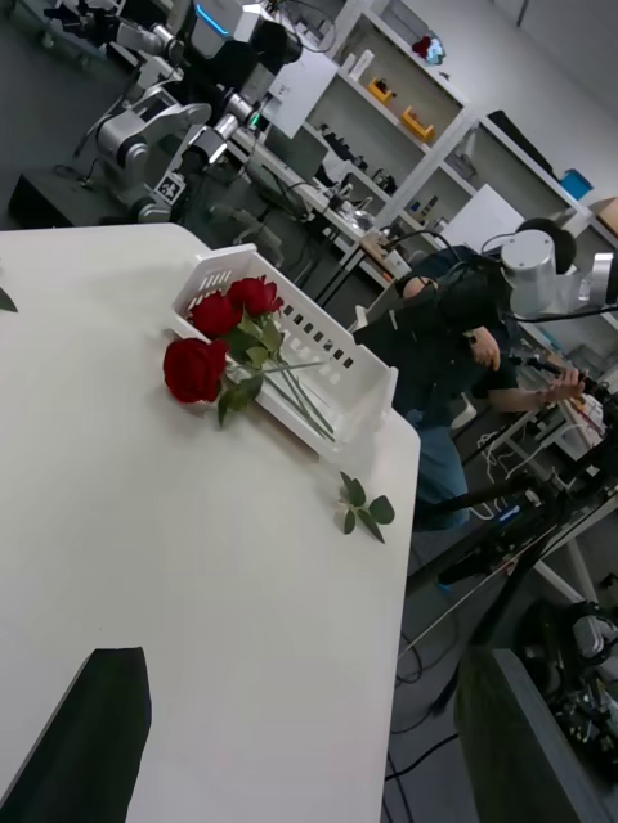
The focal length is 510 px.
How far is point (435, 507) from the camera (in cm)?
154.9
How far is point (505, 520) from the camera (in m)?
1.262
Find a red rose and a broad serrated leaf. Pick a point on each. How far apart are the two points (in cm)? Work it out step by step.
Red rose: pixel (192, 369), depth ≈ 62.2 cm
Broad serrated leaf: pixel (354, 493), depth ≈ 75.1 cm
Difference across the image ≈ 27.3 cm
Depth difference = 75.1 − 62.2 = 12.9 cm
Distance = √(difference across the image² + depth difference²) = √(27.3² + 12.9²) = 30.2 cm
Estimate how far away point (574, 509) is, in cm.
116.5
